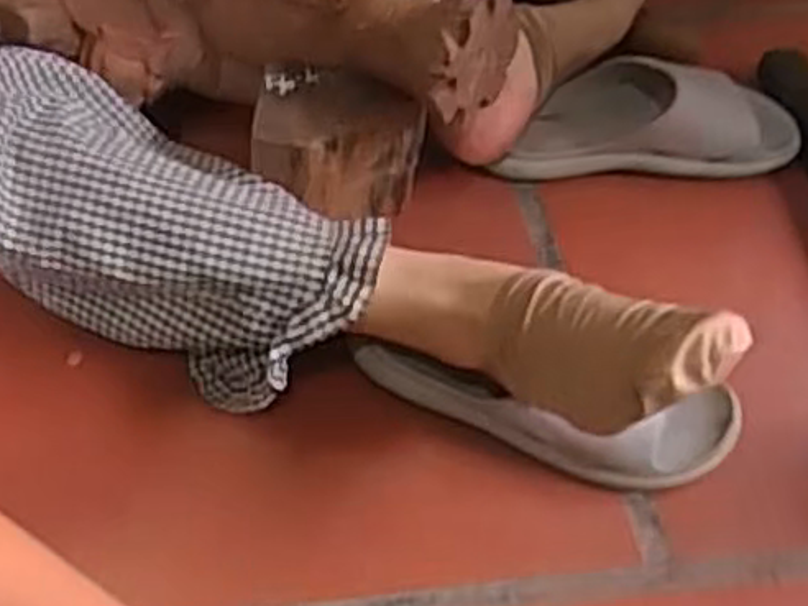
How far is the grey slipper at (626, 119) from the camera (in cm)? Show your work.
Edges: (494, 164), (796, 158)
True span across the view ≈ 24.4 cm
Span in the image = √((796 - 494)² + (164 - 158)²) = 302 px
Focal length ≈ 1080 px
Distance = focal length × true span / span in the image = 1080 × 24.4 / 302 = 87.3 cm
